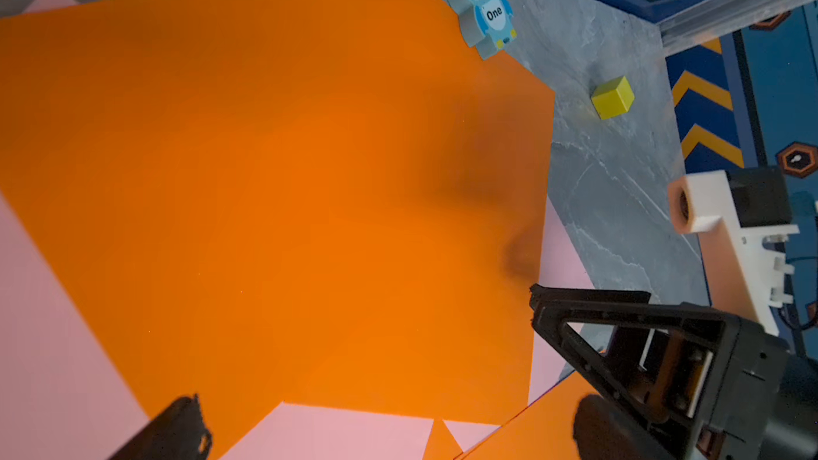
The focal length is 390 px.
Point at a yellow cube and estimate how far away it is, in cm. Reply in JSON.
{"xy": [611, 98], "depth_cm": 43.2}
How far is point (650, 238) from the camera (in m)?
0.48
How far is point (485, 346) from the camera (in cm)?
30.6
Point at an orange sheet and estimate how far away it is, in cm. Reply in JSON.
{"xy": [265, 166], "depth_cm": 22.6}
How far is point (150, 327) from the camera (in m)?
0.19
